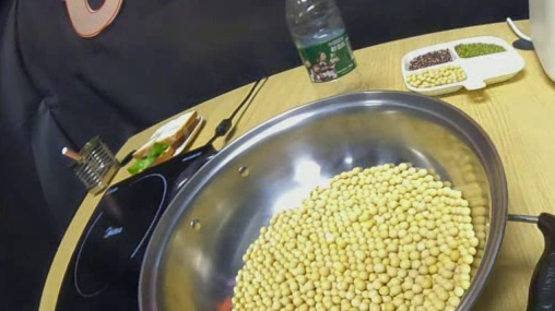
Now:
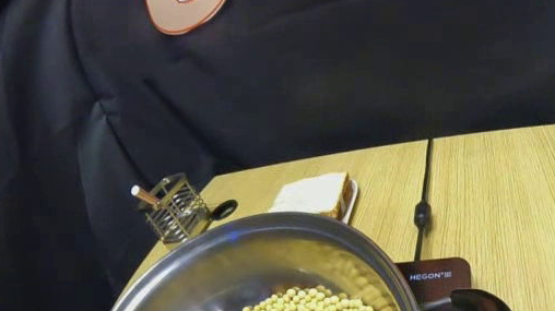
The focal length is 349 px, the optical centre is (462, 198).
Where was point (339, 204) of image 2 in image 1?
[181, 132]
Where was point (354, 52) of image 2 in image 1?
[209, 23]
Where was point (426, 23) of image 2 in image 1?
out of view
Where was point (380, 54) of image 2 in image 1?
[226, 20]
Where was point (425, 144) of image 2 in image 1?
[258, 83]
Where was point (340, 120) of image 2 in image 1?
[208, 76]
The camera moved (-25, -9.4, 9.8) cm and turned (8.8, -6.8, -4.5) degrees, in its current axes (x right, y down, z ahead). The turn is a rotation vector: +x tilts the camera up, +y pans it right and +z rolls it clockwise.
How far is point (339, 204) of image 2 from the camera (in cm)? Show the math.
In image 1: (181, 132)
Lens distortion: too large to triangulate
Depth ≈ 36.4 cm
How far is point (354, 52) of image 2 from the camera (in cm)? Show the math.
In image 1: (209, 23)
Lens distortion: too large to triangulate
Depth ≈ 49.6 cm
